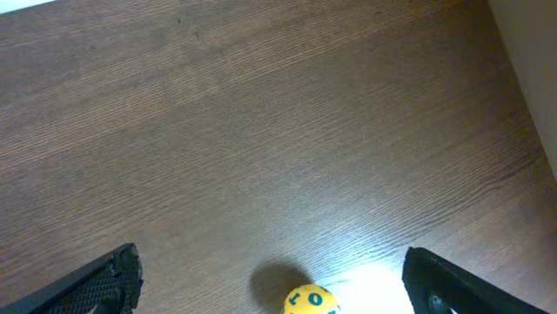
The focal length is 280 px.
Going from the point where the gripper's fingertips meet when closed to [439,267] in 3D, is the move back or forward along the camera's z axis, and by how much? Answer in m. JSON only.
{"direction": "back", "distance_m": 0.018}

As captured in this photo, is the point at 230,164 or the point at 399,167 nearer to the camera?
the point at 230,164

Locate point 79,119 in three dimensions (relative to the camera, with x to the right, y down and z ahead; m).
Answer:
(-0.206, -0.039, 0.293)

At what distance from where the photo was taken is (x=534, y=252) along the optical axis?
1.393 feet

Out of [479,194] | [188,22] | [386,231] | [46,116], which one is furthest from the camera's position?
[479,194]

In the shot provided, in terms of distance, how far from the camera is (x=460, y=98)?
0.409 m

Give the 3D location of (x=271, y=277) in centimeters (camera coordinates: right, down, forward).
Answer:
(-0.5, 14.2, 33.0)

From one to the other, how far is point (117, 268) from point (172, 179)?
0.240 m

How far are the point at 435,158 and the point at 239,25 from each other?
0.316 meters

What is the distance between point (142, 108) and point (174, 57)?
6.9 cm

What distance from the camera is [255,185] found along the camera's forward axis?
332 millimetres

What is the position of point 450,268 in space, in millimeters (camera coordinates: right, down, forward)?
(47, 30, 75)

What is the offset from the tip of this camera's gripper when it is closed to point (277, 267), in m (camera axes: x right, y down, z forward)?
(0.002, 0.096, 0.237)

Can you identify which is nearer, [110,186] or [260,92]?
[110,186]

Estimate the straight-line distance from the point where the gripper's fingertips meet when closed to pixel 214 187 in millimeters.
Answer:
237

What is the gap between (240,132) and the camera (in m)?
0.332

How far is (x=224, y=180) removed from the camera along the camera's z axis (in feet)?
1.062

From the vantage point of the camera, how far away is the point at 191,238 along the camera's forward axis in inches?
12.28

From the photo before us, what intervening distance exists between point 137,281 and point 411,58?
1.381 ft

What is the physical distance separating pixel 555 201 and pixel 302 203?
1.374 ft

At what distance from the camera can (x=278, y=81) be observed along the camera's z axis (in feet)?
1.136

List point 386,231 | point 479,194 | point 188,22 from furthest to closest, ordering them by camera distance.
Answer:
1. point 479,194
2. point 386,231
3. point 188,22

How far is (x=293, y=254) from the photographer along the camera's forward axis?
337 mm

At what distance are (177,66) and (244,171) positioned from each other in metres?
0.141

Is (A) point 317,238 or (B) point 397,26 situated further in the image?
(B) point 397,26

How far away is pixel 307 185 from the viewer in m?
0.347

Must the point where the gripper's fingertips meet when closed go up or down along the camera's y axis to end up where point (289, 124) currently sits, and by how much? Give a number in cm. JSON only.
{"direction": "up", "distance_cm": 7.3}
